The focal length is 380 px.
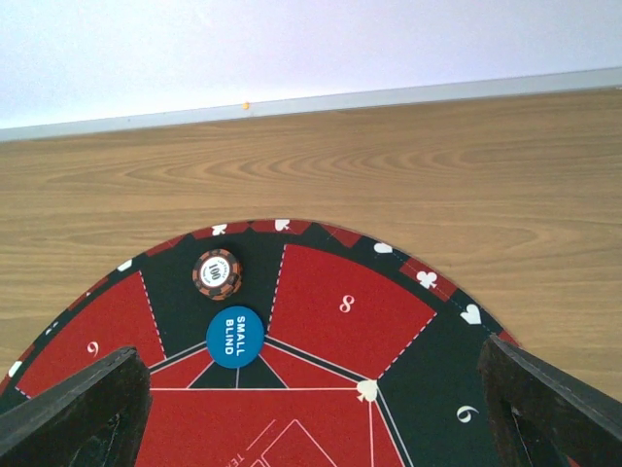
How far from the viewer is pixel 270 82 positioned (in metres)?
0.386

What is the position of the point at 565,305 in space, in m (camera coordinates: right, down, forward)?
(0.181, 0.050, 0.270)

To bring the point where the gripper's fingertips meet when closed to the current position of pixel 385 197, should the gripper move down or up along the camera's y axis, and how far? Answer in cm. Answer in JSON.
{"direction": "up", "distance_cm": 6.6}

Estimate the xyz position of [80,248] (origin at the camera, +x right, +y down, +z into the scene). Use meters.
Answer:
(-0.232, 0.014, 0.376)

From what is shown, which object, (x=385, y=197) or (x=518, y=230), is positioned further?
(x=385, y=197)

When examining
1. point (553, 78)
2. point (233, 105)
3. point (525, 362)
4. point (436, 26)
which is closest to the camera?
point (525, 362)

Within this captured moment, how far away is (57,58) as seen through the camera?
0.365m

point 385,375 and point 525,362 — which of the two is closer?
point 525,362

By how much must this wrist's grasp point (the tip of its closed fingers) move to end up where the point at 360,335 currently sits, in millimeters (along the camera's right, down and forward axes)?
(36, 43, 193)

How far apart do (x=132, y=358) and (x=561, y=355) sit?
0.277m

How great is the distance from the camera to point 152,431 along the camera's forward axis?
0.955 feet

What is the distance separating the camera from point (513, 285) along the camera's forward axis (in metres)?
0.282

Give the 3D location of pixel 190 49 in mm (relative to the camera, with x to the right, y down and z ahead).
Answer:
(-112, -171, 348)

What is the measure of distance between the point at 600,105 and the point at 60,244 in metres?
0.523

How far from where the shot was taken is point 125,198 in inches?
15.33

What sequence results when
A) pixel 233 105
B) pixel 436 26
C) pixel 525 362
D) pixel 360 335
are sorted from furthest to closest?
1. pixel 233 105
2. pixel 436 26
3. pixel 360 335
4. pixel 525 362

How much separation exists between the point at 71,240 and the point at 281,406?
0.272 metres

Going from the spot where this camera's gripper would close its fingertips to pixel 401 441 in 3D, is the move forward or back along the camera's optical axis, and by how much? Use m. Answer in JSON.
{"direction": "forward", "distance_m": 0.160}

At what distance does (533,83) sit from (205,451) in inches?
16.66

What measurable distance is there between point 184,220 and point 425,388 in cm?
25.6

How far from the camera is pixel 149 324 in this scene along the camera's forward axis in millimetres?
327

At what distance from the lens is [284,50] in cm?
34.7

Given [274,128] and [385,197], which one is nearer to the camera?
[385,197]

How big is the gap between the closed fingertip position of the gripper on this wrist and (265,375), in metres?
0.212

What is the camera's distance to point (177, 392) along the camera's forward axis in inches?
11.77

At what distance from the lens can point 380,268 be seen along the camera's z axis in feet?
1.002

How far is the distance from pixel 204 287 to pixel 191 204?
0.095m
